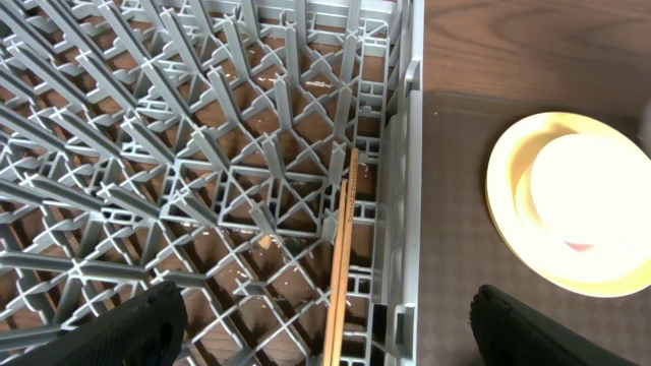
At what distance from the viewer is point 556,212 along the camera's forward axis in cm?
27.9

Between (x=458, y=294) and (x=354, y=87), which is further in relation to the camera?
(x=354, y=87)

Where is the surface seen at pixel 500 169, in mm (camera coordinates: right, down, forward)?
(175, -15, 333)

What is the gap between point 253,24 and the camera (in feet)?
1.135

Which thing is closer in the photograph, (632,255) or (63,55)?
(632,255)

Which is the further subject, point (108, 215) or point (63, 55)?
point (63, 55)

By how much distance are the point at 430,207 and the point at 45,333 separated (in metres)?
0.339

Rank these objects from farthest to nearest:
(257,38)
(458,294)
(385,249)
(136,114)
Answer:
1. (257,38)
2. (136,114)
3. (458,294)
4. (385,249)

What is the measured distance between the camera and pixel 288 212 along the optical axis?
29.9 cm

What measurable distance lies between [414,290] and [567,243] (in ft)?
0.664

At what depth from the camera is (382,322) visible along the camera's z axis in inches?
10.84

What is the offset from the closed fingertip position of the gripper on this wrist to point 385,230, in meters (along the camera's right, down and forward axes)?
(0.048, 0.005, 0.179)

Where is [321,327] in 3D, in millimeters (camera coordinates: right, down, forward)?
(-5, 124, 284)

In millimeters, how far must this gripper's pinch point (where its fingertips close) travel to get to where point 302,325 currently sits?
210

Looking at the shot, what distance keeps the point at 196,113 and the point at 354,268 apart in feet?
0.747

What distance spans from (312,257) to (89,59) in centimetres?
24.8

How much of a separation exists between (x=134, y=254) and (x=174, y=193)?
66 mm

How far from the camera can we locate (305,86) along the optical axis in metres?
0.355

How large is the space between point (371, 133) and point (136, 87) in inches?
9.70

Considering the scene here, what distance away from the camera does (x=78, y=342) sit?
0.060m

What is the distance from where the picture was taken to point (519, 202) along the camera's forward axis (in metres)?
0.323

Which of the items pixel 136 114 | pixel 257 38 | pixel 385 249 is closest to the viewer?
pixel 385 249

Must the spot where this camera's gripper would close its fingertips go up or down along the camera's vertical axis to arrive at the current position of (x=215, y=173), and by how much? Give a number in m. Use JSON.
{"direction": "up", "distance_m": 0.044}

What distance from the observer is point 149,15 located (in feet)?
1.141

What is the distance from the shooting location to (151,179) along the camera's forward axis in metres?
0.313

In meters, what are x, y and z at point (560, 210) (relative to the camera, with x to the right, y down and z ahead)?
(0.199, 0.023, 0.281)

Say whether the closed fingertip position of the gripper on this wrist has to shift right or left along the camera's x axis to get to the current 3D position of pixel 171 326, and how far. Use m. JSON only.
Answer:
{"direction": "left", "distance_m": 0.043}
